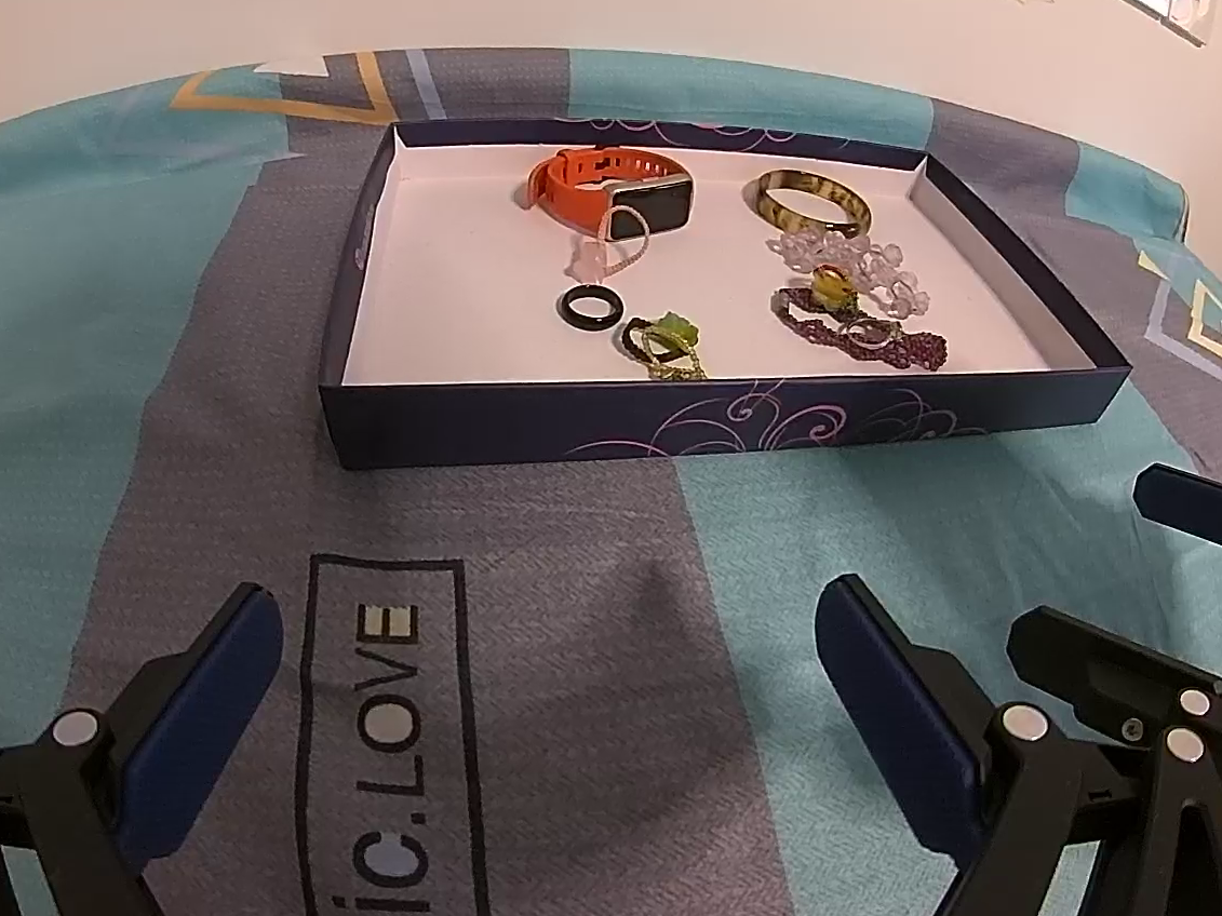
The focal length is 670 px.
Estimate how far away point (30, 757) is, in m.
0.052
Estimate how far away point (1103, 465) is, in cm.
19.4
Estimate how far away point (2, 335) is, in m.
0.219
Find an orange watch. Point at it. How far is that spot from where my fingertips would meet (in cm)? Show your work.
Where the fingertips would meet: pixel (544, 571), depth ≈ 13.1 cm
Orange watch: pixel (658, 190), depth ≈ 26.5 cm
Ahead = object depth - fingertip depth = 26.5 - 13.1 = 13.4 cm
Right of the fingertips ≈ 4.7 cm
Down from the fingertips ≈ -12.1 cm
Straight-line distance = √(ahead² + right² + down²) = √(13.4² + 4.7² + (-12.1)²) = 18.7 cm
